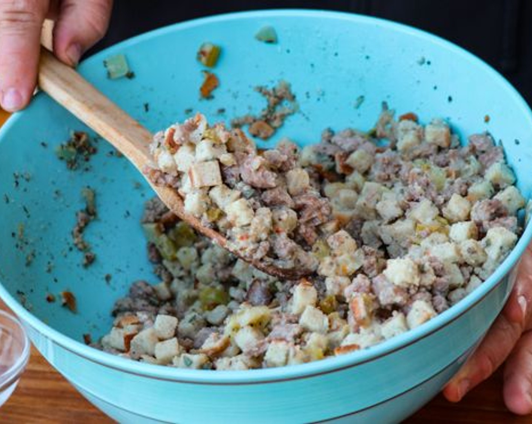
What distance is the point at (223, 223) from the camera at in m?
0.705 m
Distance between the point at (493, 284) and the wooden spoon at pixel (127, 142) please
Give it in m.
0.216 m
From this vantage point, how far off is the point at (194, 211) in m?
0.704 m
